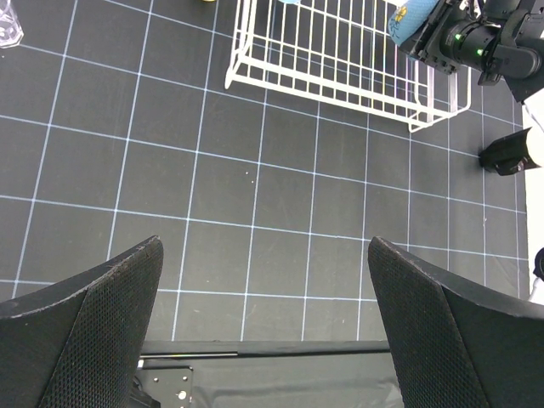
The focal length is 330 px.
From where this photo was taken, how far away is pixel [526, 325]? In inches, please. 2.4
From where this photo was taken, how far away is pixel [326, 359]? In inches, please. 22.1
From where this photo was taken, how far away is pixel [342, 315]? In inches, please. 23.1
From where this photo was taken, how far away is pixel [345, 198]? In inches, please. 24.3
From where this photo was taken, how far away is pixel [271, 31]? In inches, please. 23.8
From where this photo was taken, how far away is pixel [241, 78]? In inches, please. 20.6
